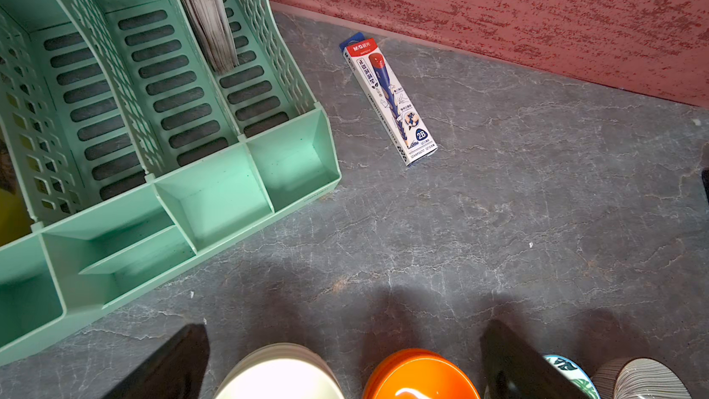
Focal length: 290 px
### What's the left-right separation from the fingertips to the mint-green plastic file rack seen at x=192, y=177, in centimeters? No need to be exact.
Roughly 14 centimeters left.

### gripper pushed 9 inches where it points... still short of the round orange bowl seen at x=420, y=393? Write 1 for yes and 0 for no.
0

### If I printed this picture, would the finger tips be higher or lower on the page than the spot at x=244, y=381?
In the picture, the finger tips appear higher than the spot at x=244, y=381.

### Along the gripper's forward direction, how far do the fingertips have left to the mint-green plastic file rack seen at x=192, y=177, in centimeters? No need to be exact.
About 17 centimeters along the axis.

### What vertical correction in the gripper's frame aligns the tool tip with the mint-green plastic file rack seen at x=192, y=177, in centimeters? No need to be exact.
The gripper should go 3 centimeters down.

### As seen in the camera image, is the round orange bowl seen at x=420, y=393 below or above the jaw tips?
The round orange bowl seen at x=420, y=393 appears below the jaw tips in the camera image.

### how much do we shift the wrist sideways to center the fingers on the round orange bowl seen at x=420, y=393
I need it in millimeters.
It's 75 millimeters right.

